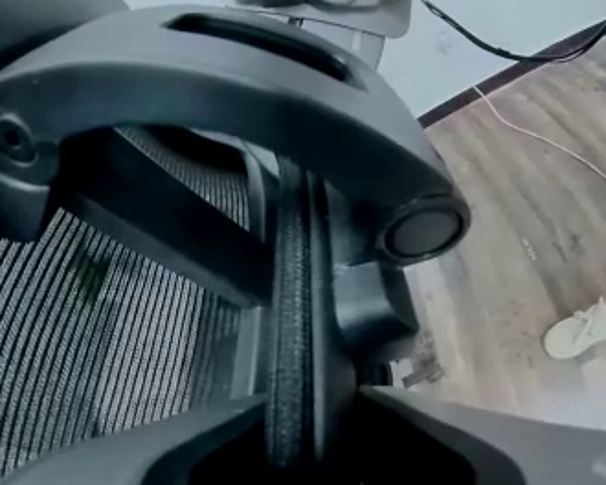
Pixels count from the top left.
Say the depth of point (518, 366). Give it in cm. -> 64.1 centimeters
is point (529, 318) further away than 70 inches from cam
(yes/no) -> no
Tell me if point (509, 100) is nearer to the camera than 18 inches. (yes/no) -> no
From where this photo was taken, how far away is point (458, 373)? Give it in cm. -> 75.1 centimeters
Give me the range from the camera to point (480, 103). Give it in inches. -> 45.4 inches
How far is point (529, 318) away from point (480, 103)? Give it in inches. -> 41.5 inches
